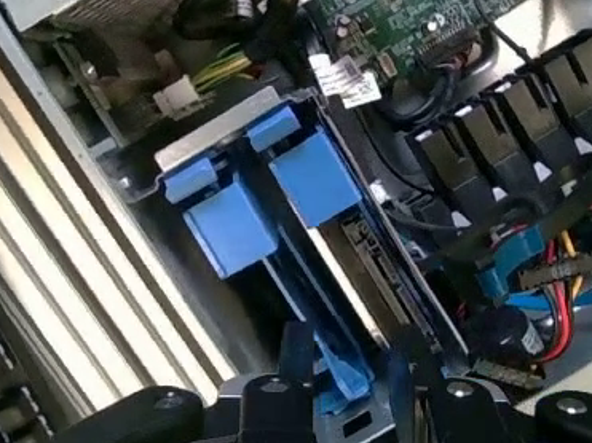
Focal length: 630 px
Checking the disk at pixel (316, 187) against the point at (442, 402), the farther from the camera turns out to be the disk at pixel (316, 187).
Along the camera's viewing axis, the point at (327, 354) is 9.4 inches out.
Between the point at (42, 306) and the point at (552, 278), the greater distance from the camera belongs to the point at (42, 306).
The point at (48, 169) lies at roughly 14.2 inches from the camera.
The depth of the point at (91, 62) is 8.5 inches.
The camera sees the point at (246, 123) at a depth of 7.9 inches.
The distance from the point at (246, 123) to the disk at pixel (316, 187) is 1.2 inches.
